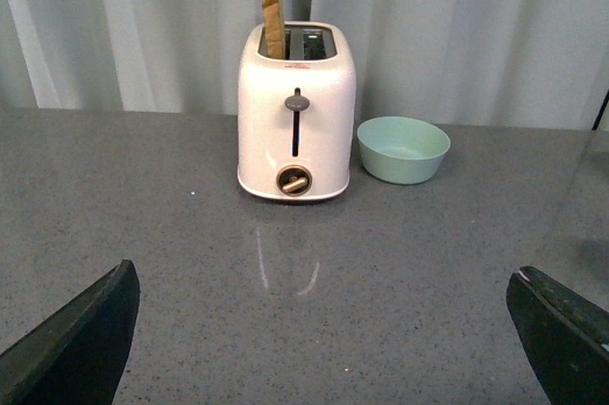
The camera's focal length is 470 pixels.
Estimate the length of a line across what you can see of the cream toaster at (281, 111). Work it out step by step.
True span ≈ 12.2 cm
Edges: (238, 111), (353, 111)
Span in pixels = 353 − 238 = 115 px
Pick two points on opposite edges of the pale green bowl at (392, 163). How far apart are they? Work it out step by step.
True span ≈ 11.6 cm
Edges: (360, 150), (447, 150)
Span in pixels = 447 − 360 = 87 px
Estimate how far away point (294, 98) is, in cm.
45.0
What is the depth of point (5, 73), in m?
0.77
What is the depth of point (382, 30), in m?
0.69
